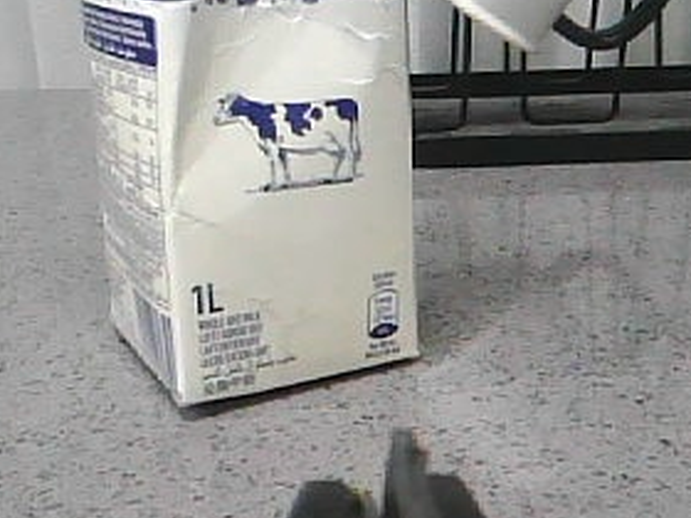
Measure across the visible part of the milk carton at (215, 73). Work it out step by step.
Real span ≈ 8.8 cm
Edge pixels: (91, 77), (407, 68)
Span in pixels = √((407 - 91)² + (77 - 68)²) = 316 px
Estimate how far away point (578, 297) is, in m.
0.41
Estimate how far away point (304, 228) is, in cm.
32.6
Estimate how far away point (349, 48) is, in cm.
31.3
